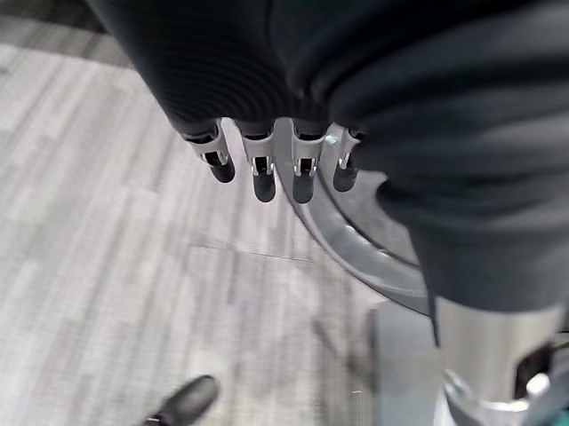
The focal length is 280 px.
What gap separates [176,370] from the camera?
1.665ft

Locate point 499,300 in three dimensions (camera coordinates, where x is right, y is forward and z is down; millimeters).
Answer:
(52, 70, 18)

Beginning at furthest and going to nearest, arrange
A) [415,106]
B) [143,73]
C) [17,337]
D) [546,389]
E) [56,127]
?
1. [56,127]
2. [17,337]
3. [546,389]
4. [143,73]
5. [415,106]

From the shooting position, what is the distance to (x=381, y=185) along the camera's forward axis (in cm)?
7.6

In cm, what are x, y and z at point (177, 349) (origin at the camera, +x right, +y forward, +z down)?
(-21.3, 52.1, 22.3)

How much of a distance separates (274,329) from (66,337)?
0.373 m

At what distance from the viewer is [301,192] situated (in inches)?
7.52

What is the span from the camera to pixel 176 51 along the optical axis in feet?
0.217

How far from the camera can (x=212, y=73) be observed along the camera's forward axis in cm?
7.4

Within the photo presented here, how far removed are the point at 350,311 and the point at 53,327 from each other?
576mm

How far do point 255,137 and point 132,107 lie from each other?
75.8 cm

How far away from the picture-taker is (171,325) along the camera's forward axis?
534 millimetres

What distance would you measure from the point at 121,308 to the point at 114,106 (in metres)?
0.525

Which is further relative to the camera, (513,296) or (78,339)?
(78,339)

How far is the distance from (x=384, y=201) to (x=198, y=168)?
0.688 meters

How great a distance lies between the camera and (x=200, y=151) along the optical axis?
14.6 cm

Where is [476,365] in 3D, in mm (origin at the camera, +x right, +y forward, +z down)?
(56, 84, 41)

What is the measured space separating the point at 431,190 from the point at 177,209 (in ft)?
2.119

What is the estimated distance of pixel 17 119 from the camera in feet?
2.089

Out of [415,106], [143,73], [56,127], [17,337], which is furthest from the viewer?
[56,127]

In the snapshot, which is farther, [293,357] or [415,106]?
[293,357]

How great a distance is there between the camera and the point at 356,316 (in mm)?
634
